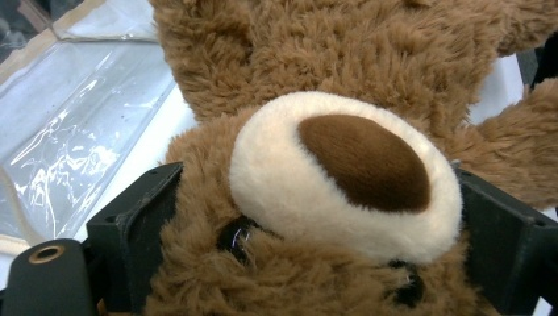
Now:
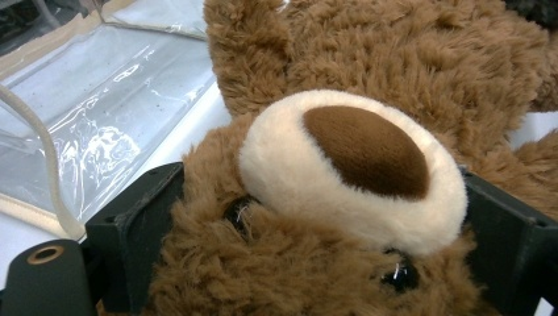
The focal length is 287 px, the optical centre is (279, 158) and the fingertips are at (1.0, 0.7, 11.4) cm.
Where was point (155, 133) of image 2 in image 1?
[123, 144]
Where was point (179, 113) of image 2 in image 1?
[144, 122]
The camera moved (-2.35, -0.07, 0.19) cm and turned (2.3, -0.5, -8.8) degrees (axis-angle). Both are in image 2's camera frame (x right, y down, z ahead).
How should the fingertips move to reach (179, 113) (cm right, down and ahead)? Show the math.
Match in image 1: (144, 122)
Lens distortion: small
Corrected for the turn = (144, 122) rotated by (-2.3, 0.5, 8.8) degrees = (154, 114)
Disparity in x = 154 - 179 = -25 px
Pixels from centre = 154 - 279 = -125 px
Depth = (focal length * move right - pixels from centre * move ahead) / disparity = (287 * (-2.35) - (-125) * 0.19) / (-25) = (-674.45 - (-23.75)) / (-25) = -650.7 / (-25) = 26.0 cm
Right of the camera = (x - centre x) * depth / focal length = (179 - 279) * 26.0 / 287 = -9.1 cm
Down from the camera = (y - centre y) * depth / focal length = (113 - 158) * 26.0 / 287 = -4.1 cm
From the fingertips = (right, down, depth) - fingertips = (-9.1, -4.1, 26.0) - (1.0, 0.7, 11.4) = (-10.1, -4.8, 14.6) cm
Between the fingers? no
